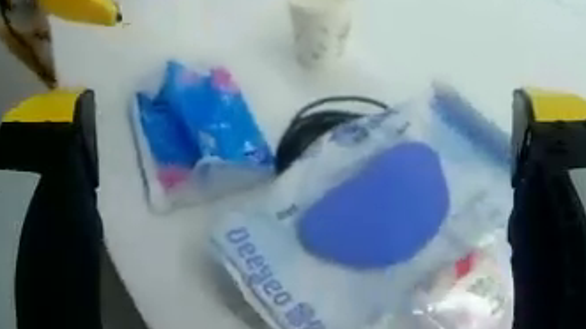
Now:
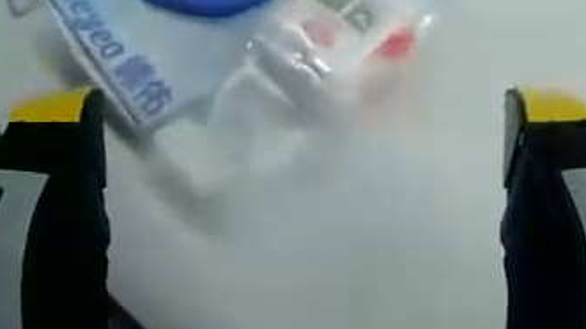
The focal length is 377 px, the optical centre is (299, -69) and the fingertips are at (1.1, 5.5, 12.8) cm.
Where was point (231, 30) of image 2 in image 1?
[379, 279]
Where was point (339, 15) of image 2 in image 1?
[481, 300]
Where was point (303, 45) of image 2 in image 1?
[449, 322]
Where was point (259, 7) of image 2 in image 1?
[406, 263]
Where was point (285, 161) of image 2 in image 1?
out of view
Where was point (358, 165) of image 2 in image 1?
out of view
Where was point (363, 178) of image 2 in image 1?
out of view
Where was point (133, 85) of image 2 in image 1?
[298, 324]
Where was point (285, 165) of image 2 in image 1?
out of view
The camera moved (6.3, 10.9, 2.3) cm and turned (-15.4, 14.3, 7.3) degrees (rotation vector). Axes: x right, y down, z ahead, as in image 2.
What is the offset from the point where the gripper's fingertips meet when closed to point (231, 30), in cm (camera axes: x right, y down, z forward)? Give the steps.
In image 1: (379, 279)
Lens distortion: too large to triangulate
Depth by eye ≈ 18.5 cm
Right of the camera ≈ -3.5 cm
Down from the camera ≈ 5.1 cm
Offset = (right, down, depth) − fingertips = (-3.5, 5.1, 18.5) − (1.1, 5.5, 12.8) = (-4.6, -0.4, 5.7) cm
Between the fingers? no
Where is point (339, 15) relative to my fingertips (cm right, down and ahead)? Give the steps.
In image 1: (481, 300)
Lens distortion: too large to triangulate
Depth by eye ≈ 14.3 cm
Right of the camera = (x − centre x) × depth / focal length = (339 − 299) × 14.3 / 377 = 1.5 cm
Down from the camera = (y − centre y) × depth / focal length = (15 − (-69)) × 14.3 / 377 = 3.2 cm
Offset = (right, down, depth) − fingertips = (1.5, 3.2, 14.3) − (1.1, 5.5, 12.8) = (0.4, -2.3, 1.5) cm
Between the fingers? no
